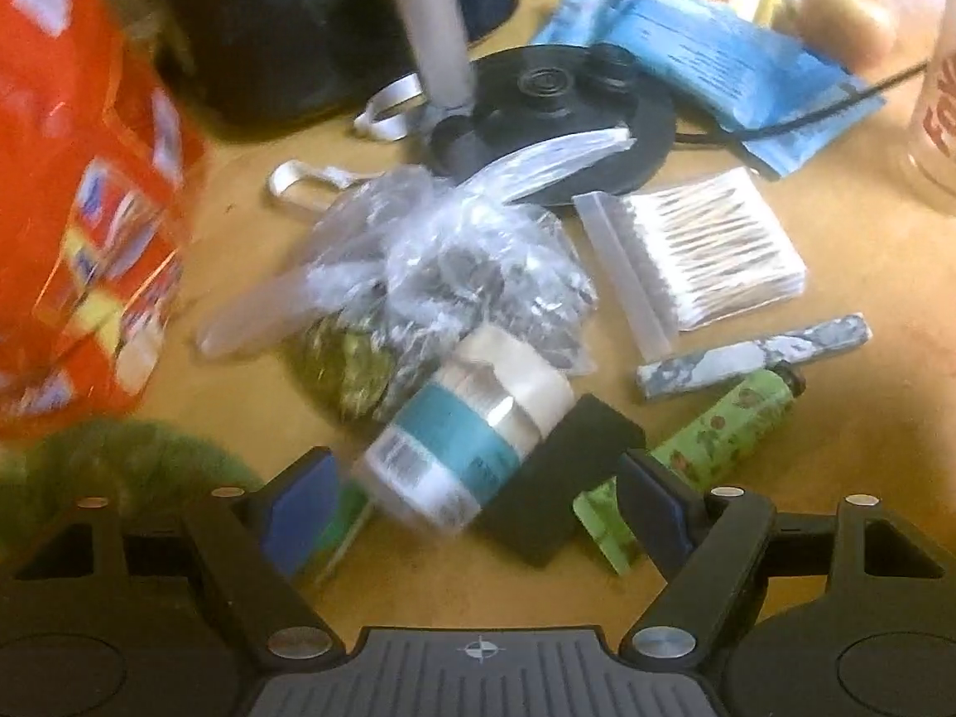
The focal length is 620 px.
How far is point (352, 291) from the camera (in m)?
0.245
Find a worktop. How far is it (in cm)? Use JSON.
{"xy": [857, 430], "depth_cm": 23.2}
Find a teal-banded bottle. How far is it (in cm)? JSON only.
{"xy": [460, 438], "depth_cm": 20.8}
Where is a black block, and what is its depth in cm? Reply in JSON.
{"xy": [568, 479], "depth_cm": 22.5}
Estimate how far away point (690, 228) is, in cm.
27.1
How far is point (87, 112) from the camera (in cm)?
21.4
